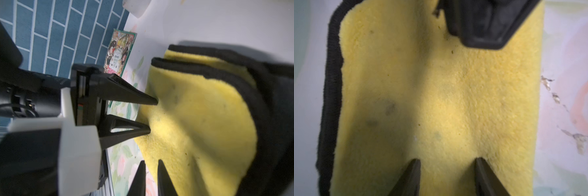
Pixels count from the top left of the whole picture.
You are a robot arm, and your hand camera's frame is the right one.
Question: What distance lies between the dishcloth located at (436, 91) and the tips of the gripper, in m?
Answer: ~0.04 m

